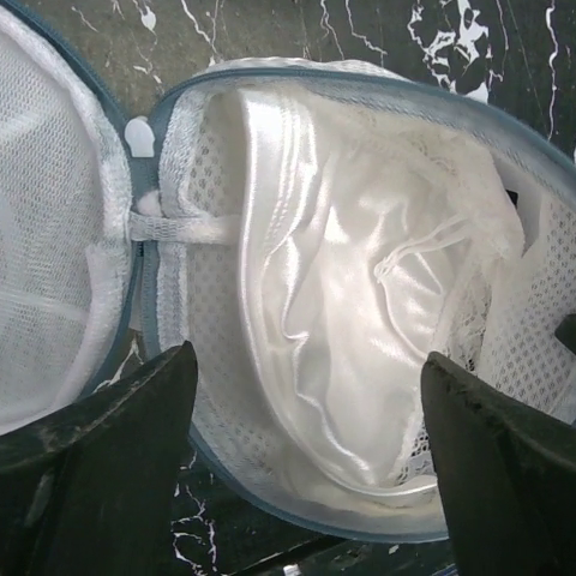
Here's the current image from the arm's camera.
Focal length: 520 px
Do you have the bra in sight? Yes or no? Yes
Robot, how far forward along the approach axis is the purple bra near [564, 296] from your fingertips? Not found
